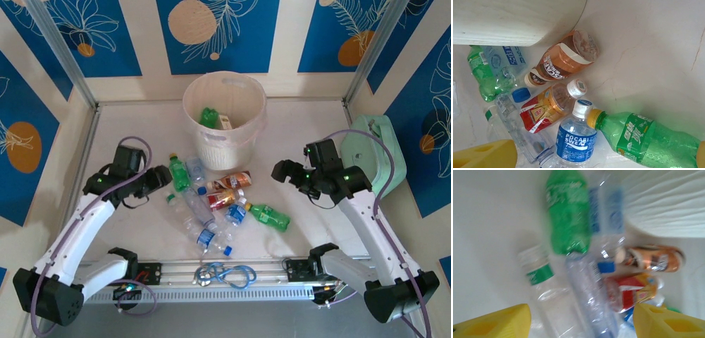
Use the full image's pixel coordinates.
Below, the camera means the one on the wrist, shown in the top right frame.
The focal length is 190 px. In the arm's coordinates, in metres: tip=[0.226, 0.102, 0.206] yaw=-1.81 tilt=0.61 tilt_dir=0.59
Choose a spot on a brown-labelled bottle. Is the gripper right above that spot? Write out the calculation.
Brown-labelled bottle: pixel (562, 61)
Where the gripper would land: (669, 98)
Offset right in the picture ≈ -0.143 m
Offset up in the picture ≈ 0.053 m
Picture right, in the arm's axes = (cos(yaw), sin(yaw)) = (cos(-1.81), sin(-1.81)) = (-0.237, -0.972)
Picture up, in the arm's axes = (-sin(yaw), cos(yaw)) = (0.972, -0.237)
Move = offset right · picture right + offset up · picture up = -0.143 · (-0.237, -0.972) + 0.053 · (0.972, -0.237) = (0.085, 0.126) m
New position = tip + move = (0.226, 0.102) + (0.085, 0.126) = (0.311, 0.228) m
Distance to move = √(0.085² + 0.126²) = 0.152 m
Lined up (within 0.02 m)? 0.152 ≥ 0.02, so no
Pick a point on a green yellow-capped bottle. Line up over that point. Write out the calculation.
Green yellow-capped bottle: pixel (652, 144)
Where the gripper would land: (669, 98)
Offset right in the picture ≈ -0.010 m
Offset up in the picture ≈ -0.050 m
Picture right, in the arm's axes = (cos(yaw), sin(yaw)) = (cos(-1.81), sin(-1.81)) = (-0.237, -0.972)
Picture up, in the arm's axes = (-sin(yaw), cos(yaw)) = (0.972, -0.237)
Move = offset right · picture right + offset up · picture up = -0.010 · (-0.237, -0.972) + (-0.050) · (0.972, -0.237) = (-0.046, 0.022) m
New position = tip + move = (0.226, 0.102) + (-0.046, 0.022) = (0.180, 0.124) m
Distance to move = √((-0.046)² + 0.022²) = 0.051 m
Lined up before the move (within 0.02 m)? 0.051 ≥ 0.02, so no
